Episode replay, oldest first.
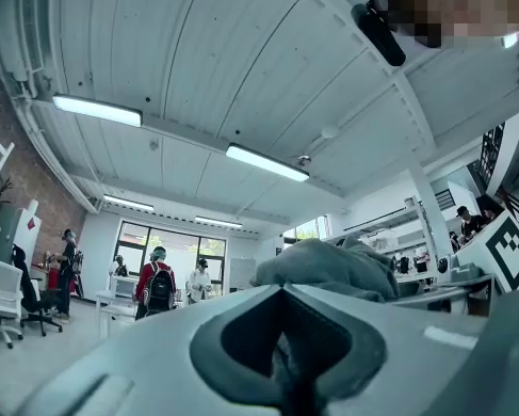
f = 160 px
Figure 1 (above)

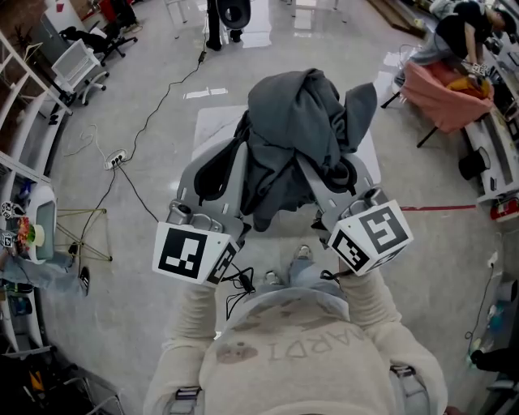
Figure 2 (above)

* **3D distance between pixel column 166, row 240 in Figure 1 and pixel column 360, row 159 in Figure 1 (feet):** 18.9
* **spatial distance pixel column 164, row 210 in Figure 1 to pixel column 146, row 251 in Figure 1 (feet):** 5.0
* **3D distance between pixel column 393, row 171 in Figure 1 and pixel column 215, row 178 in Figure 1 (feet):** 10.5
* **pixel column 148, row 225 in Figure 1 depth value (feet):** 15.6
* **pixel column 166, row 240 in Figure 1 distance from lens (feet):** 16.3
